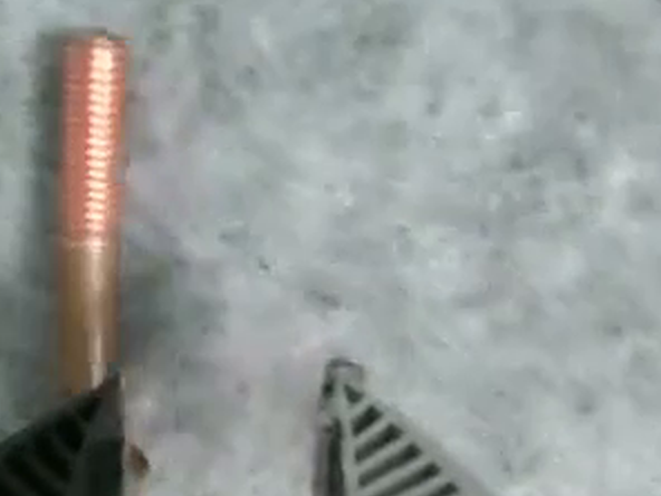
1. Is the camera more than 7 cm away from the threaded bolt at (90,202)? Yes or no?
yes
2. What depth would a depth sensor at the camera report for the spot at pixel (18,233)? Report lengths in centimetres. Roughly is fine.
15
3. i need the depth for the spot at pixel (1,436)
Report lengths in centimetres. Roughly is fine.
16
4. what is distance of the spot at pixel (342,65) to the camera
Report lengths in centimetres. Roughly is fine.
14
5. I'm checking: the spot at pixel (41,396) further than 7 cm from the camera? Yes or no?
yes
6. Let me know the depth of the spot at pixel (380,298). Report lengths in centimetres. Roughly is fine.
15
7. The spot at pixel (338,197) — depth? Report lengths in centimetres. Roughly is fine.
15
